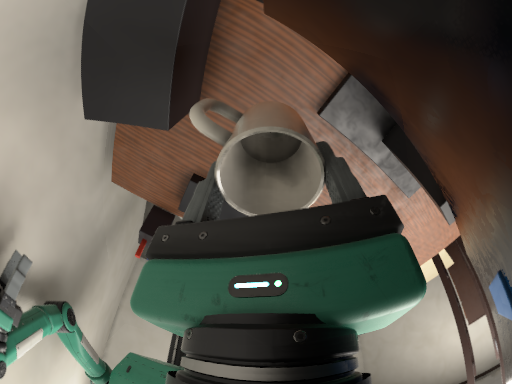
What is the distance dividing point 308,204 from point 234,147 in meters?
0.084

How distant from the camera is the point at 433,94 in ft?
0.135

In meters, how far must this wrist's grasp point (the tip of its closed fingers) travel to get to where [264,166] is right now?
0.044

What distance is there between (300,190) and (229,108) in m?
0.094

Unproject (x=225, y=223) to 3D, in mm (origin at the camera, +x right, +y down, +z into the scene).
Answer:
(-13, 14, 82)

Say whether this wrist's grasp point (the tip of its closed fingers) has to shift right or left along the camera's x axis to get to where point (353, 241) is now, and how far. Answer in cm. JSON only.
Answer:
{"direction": "right", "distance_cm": 2.2}

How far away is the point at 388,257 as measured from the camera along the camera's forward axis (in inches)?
1.95

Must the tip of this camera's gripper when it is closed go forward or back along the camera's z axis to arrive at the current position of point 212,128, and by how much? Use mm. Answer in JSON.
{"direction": "back", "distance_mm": 42}

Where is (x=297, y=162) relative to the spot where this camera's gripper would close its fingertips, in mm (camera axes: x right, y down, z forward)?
(29, -2, 25)

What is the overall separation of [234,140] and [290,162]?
0.099 metres

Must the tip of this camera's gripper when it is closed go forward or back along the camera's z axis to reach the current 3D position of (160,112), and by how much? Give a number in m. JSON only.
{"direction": "forward", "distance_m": 0.069}

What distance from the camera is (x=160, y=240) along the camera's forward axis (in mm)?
83

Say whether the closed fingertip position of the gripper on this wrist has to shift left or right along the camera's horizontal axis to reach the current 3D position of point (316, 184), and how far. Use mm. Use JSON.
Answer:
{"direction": "right", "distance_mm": 32}

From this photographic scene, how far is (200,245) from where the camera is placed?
0.247 feet

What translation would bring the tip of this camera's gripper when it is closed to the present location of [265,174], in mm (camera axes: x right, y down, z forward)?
(-3, 9, 33)

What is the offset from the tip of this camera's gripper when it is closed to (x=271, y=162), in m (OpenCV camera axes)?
(0.005, -0.006, 0.049)

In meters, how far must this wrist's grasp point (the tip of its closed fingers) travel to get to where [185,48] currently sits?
0.201

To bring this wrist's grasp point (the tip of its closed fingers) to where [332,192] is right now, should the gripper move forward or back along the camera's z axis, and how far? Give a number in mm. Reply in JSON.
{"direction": "back", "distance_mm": 51}

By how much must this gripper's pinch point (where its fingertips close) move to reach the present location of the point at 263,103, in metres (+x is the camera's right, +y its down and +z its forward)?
(-0.005, -0.053, 0.002)

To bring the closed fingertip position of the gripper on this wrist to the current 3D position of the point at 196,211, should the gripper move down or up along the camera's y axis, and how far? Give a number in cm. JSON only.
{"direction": "down", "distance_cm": 3.9}
